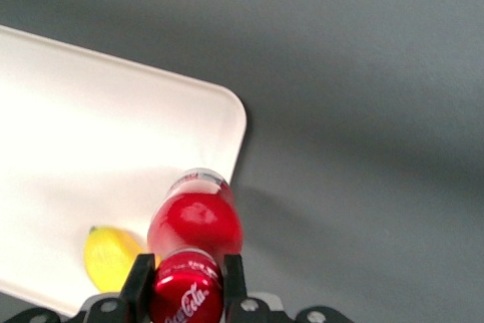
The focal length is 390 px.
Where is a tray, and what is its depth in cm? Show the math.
Location: (13, 142)
Endpoints: (17, 297), (85, 50)
Size in pixels = sqrt((85 - 17)**2 + (297 - 50)**2) = 256 px
Actual size ~ 27.0 cm
Depth = focal length * actual size / size in pixels = 390 * 27.0 / 256 = 41.1 cm
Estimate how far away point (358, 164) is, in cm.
37.3
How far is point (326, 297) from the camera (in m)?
0.374
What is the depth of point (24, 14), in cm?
40.9
